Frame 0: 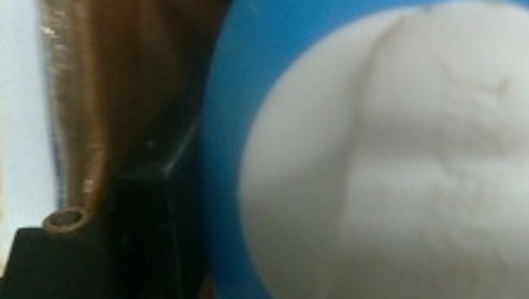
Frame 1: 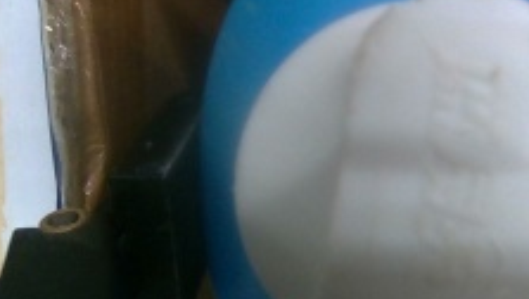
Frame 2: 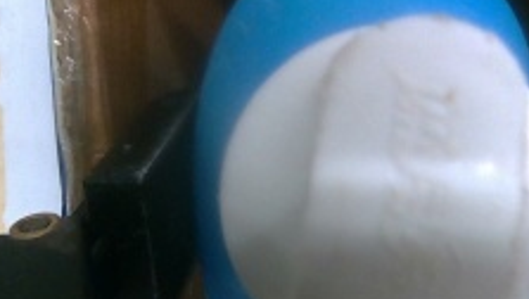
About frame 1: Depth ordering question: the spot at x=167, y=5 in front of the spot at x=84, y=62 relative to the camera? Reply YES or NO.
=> NO
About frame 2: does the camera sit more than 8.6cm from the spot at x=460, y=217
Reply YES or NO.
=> NO
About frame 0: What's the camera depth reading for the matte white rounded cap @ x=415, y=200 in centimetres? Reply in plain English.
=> The estimated depth of the matte white rounded cap @ x=415, y=200 from the camera is 6.0cm.
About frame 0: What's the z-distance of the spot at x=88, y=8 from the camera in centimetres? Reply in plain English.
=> The photo places the spot at x=88, y=8 at a depth of 8.1cm.
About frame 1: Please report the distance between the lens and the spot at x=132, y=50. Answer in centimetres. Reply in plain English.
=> Relative to the camera, the spot at x=132, y=50 sits at a depth of 8.7cm.
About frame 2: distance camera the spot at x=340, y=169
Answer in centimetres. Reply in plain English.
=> The depth of the spot at x=340, y=169 is 6.2cm.
